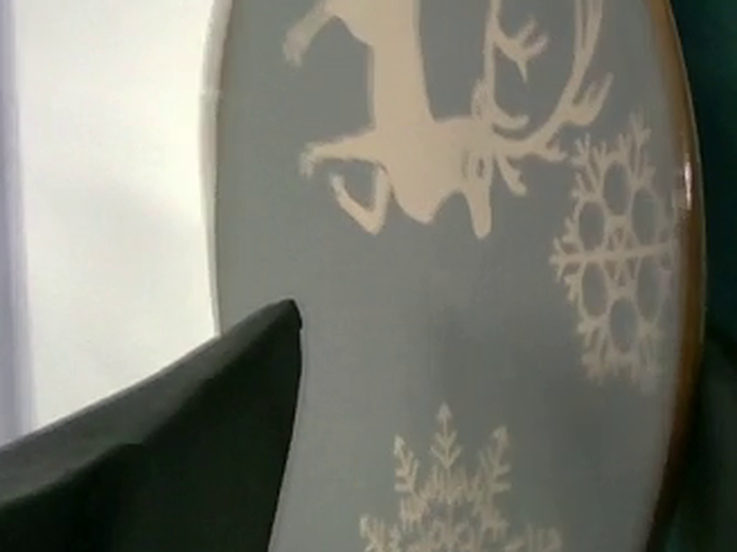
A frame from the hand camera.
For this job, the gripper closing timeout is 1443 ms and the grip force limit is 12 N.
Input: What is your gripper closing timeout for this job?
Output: The gripper closing timeout is 1443 ms.
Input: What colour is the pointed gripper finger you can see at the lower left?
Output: Black
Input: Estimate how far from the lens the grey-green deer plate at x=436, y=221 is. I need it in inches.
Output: 8.9 in
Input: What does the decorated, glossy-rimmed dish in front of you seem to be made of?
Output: Ceramic
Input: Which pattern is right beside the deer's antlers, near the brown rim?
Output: a snowflake
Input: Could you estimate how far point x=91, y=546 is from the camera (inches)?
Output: 3.2 in
